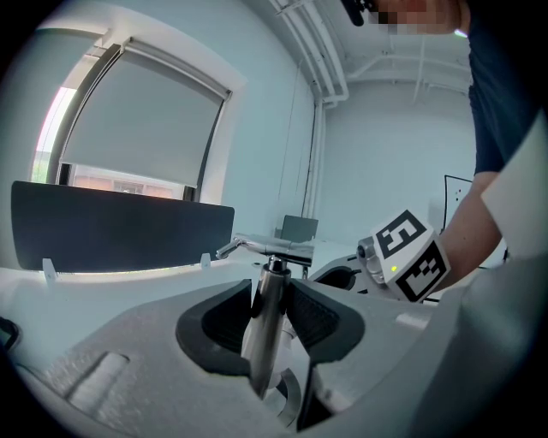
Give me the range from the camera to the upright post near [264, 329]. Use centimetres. It's about 9.4 centimetres away.
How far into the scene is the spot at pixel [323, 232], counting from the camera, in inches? The depth is 63.8 inches.
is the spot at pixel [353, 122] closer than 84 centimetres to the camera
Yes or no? No
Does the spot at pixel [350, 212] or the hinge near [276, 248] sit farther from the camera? The spot at pixel [350, 212] lies farther out.
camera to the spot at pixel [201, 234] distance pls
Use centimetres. Maybe 45.1 centimetres.
